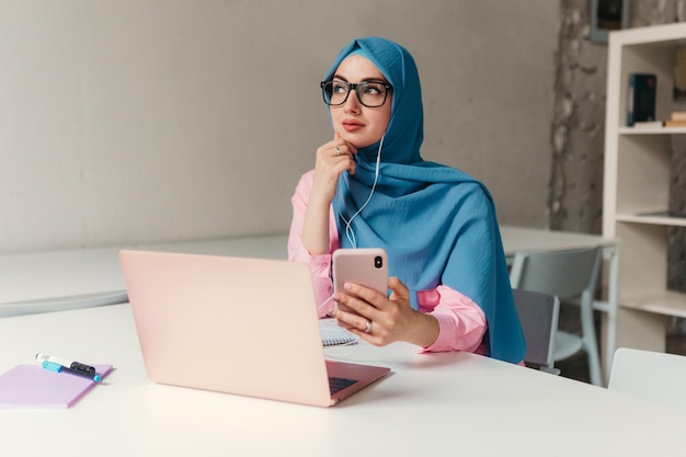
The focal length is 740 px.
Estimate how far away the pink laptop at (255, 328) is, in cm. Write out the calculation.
Edge pixels: (137, 333), (389, 368)
True size across the view ≈ 34.2 cm
Size in the image = √((389 - 137)² + (368 - 333)²) = 254 px
Distance from the camera = focal length · true size / size in the image = 740 · 34.2 / 254 = 99.6 cm
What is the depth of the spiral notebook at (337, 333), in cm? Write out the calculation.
Edge pixels: (321, 341), (360, 341)
True size across the view ≈ 7.0 cm
Size in the image = 360 - 321 = 39 px
Distance from the camera = focal length · true size / size in the image = 740 · 7.0 / 39 = 132.8 cm
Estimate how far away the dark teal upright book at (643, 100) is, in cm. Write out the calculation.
Edge pixels: (634, 73), (632, 126)
True size across the view ≈ 23.1 cm
Size in the image = √((634 - 632)² + (126 - 73)²) = 53 px
Distance from the camera = focal length · true size / size in the image = 740 · 23.1 / 53 = 322.5 cm
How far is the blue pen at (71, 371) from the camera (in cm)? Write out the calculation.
Edge pixels: (40, 364), (102, 379)
True size across the view ≈ 9.7 cm
Size in the image = √((102 - 40)² + (379 - 364)²) = 64 px
Distance from the camera = focal length · true size / size in the image = 740 · 9.7 / 64 = 112.2 cm
